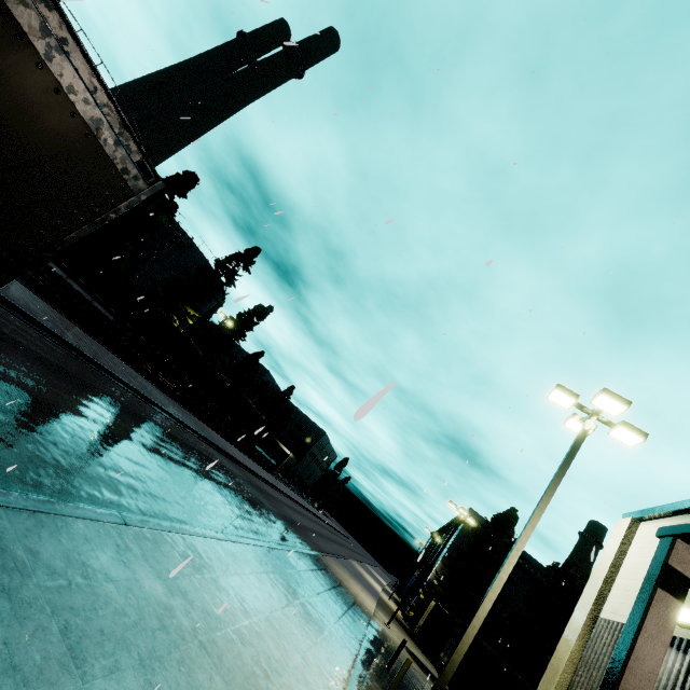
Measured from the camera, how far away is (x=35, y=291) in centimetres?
1928

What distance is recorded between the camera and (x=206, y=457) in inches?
862

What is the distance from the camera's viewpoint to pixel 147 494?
954 centimetres

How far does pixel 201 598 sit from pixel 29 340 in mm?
11265

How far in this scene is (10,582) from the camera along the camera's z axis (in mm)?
3754

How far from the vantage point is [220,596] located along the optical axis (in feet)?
24.4

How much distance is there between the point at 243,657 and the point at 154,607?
2109 mm

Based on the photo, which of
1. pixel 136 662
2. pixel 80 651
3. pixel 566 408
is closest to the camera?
pixel 80 651

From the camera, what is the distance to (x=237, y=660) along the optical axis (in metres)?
6.03

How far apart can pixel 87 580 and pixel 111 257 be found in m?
34.6

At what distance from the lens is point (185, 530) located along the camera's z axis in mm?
8750

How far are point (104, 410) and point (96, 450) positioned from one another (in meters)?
4.06

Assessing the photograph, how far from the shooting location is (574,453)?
945cm

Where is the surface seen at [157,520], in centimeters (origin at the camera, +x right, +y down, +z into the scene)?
(-464, 434, 855)

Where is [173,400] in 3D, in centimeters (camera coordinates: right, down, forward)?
(-1477, 477, 2962)

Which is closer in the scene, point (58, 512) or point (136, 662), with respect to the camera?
point (136, 662)

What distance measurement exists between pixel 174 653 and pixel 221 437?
37016mm

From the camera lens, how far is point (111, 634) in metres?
4.29

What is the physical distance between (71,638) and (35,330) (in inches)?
561

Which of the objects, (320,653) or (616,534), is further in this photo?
(320,653)

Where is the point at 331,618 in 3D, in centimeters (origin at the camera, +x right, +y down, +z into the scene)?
(-52, 1065, 1344)

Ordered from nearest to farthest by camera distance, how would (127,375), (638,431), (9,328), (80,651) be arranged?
1. (80,651)
2. (638,431)
3. (9,328)
4. (127,375)

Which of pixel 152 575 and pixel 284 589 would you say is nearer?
pixel 152 575
